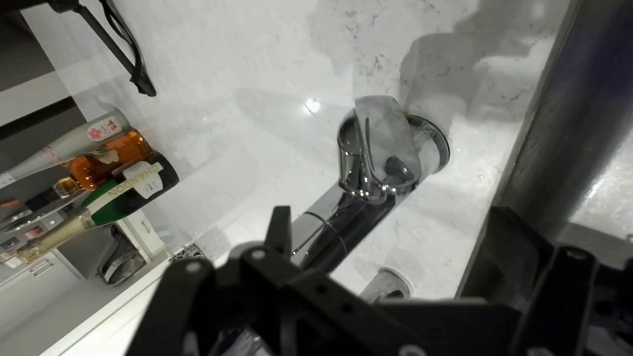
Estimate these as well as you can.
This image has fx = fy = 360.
Is the tap lever at [384, 144] further away from the camera than the surface at [242, 108]? No
What's the camera depth reading for the surface at [216, 270] (cm)? Roughly is fine. Around 11 cm
What's the distance to the surface at [33, 207] from the camera position (cm)? Roughly is fine. Around 72 cm
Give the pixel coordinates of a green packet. Not in view
